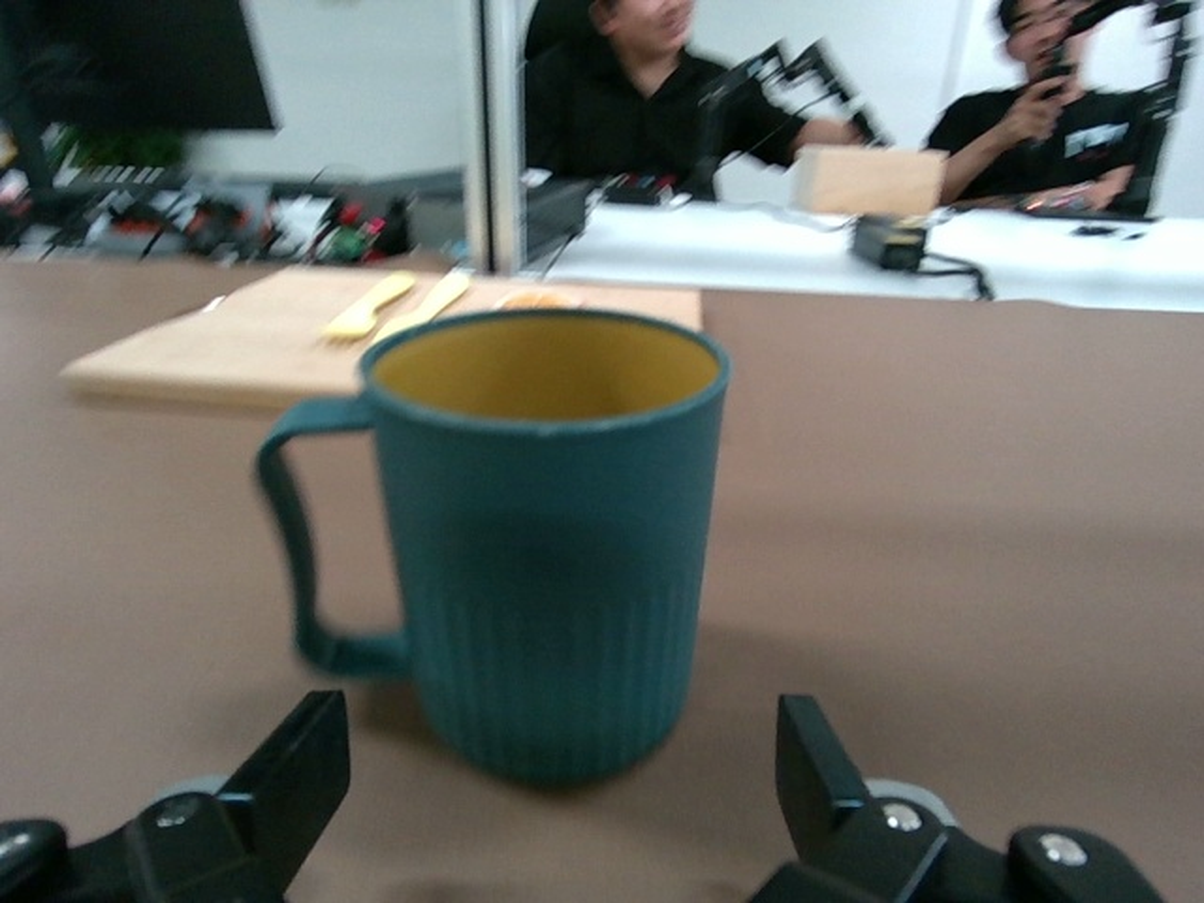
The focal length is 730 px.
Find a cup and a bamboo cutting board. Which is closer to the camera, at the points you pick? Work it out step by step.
Cup: pixel (546, 441), depth ≈ 13.3 cm
Bamboo cutting board: pixel (253, 352), depth ≈ 40.3 cm
Compare the depths: 13.3 < 40.3
Closer: cup
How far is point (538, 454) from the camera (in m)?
0.135
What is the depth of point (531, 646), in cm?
15.5
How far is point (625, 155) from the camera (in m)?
1.307
